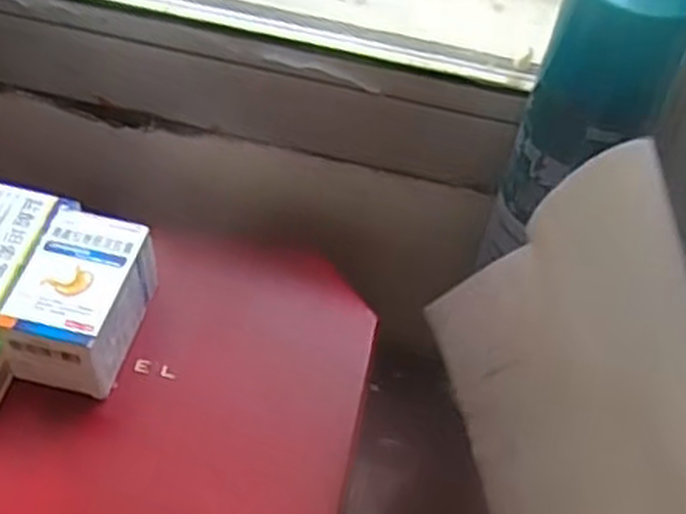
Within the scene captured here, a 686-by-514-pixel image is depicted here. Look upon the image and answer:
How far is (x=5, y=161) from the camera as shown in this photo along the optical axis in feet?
1.933

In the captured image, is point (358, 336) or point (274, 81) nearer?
point (358, 336)

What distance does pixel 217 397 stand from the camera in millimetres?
469

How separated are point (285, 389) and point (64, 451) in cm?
11.8

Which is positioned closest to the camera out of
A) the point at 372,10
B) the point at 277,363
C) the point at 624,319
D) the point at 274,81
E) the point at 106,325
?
the point at 624,319

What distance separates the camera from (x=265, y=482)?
434 millimetres

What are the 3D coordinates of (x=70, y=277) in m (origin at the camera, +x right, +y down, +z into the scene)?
(-0.141, 0.011, 0.450)

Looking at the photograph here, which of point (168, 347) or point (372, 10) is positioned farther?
point (372, 10)

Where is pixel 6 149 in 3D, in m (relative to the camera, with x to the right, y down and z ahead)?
(-0.226, -0.072, 0.587)

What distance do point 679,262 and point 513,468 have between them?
18.8 cm

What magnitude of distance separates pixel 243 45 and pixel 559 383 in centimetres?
26.1

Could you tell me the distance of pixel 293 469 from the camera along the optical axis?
17.21 inches

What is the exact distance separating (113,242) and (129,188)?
0.133m

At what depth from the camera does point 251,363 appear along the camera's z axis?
482 millimetres

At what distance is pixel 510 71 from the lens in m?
0.475

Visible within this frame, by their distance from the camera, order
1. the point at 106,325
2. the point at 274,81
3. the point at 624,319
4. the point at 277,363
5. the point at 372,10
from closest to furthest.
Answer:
the point at 624,319 < the point at 106,325 < the point at 277,363 < the point at 274,81 < the point at 372,10

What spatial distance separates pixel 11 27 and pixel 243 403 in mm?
267

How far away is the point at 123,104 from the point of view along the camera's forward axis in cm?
56.3

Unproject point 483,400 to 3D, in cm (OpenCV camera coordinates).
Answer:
(7.8, 8.0, 48.1)

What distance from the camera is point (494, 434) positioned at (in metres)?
0.478

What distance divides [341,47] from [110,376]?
222mm

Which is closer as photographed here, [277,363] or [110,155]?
[277,363]

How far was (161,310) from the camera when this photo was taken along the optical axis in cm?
50.1
